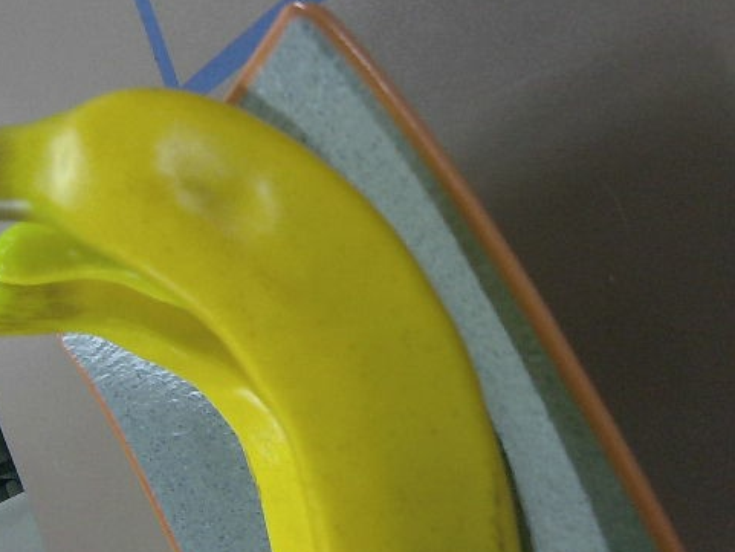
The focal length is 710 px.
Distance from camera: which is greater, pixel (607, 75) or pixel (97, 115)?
pixel (607, 75)
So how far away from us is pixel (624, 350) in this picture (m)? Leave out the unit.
0.199
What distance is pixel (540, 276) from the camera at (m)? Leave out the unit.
0.211
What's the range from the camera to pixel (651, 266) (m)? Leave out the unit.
0.188
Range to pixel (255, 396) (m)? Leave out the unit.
0.219
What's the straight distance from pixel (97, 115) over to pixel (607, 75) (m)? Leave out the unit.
0.126
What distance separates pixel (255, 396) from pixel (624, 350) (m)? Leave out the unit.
0.110
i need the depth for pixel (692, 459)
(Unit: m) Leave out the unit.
0.194
